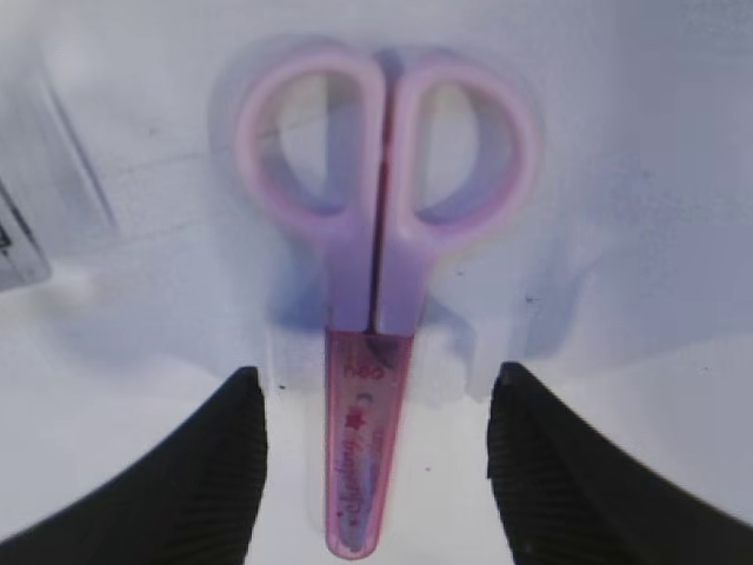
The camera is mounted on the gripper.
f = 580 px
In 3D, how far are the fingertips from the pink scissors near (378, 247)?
3.0 centimeters.
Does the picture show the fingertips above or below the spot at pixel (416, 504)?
Above.
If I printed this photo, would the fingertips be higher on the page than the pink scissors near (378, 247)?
No.
